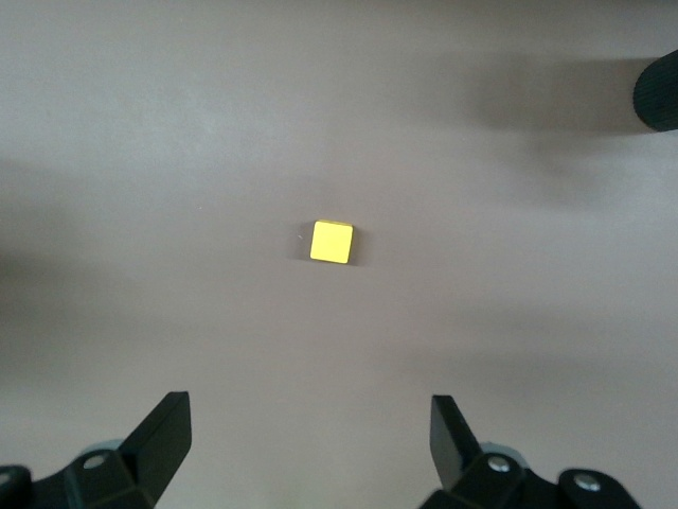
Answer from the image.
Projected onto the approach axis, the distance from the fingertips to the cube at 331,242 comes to 0.38 m.
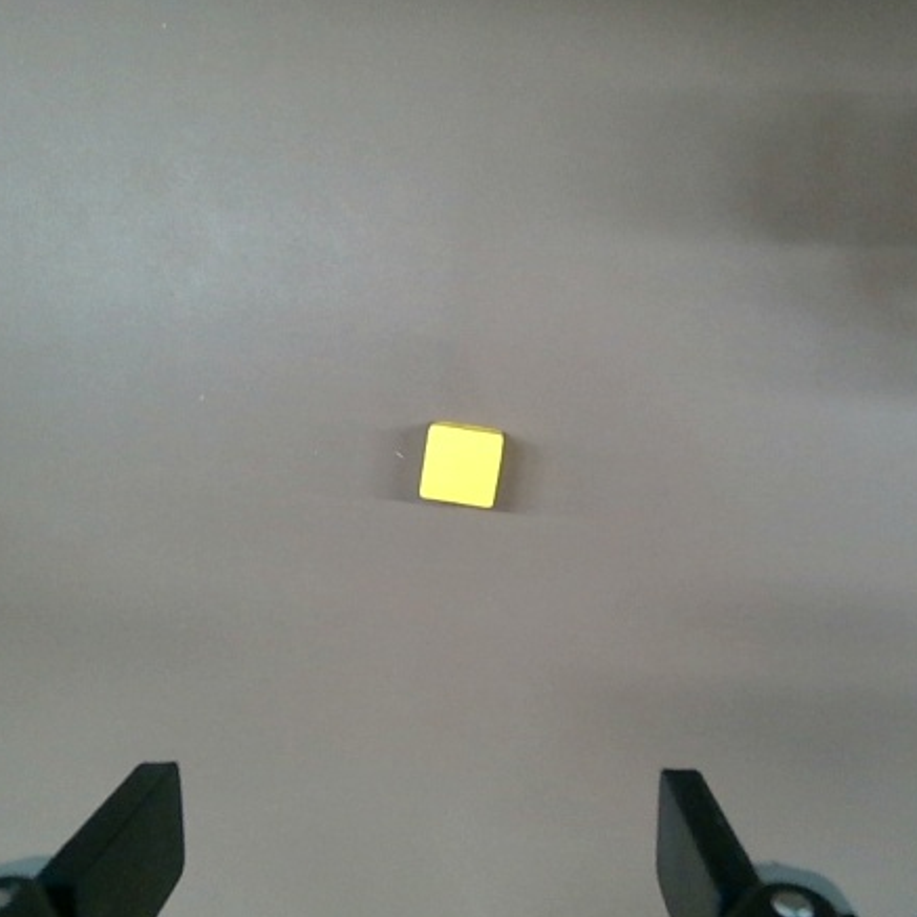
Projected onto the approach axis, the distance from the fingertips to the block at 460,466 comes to 0.38 m.
